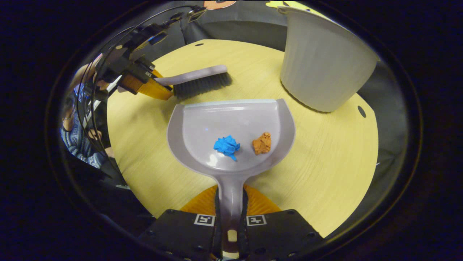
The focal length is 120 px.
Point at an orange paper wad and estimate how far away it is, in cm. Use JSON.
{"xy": [262, 143], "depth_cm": 16.5}
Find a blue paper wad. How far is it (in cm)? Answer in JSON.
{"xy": [227, 145], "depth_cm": 16.2}
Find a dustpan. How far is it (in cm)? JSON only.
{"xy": [231, 127], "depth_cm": 18.7}
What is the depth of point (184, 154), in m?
0.157
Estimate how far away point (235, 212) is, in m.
0.088
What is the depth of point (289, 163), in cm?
15.9
